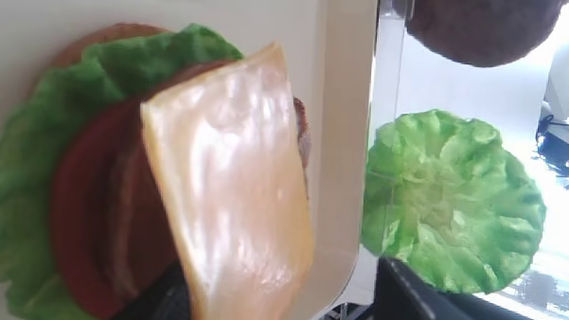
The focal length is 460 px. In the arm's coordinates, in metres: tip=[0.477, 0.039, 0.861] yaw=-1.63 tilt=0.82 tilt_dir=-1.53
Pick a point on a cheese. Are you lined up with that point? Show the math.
Cheese: at (221, 132)
Going straight down, the gripper lands at: (259, 261)
Error right in the picture ≈ -0.008 m
Error up in the picture ≈ 0.038 m
Picture right, in the arm's axes = (cos(yaw), sin(yaw)) = (cos(-1.63), sin(-1.63)) = (-0.059, -0.998)
Picture up, in the arm's axes = (-sin(yaw), cos(yaw)) = (0.998, -0.059)
Move = error right × picture right + error up × picture up = -0.008 × (-0.059, -0.998) + 0.038 × (0.998, -0.059) = (0.038, 0.006) m
New position = tip + move = (0.477, 0.039) + (0.038, 0.006) = (0.515, 0.045) m
Distance to move = √(0.038² + 0.006²) = 0.038 m
Lined up (within 0.02 m)? 0.038 ≥ 0.02, so no
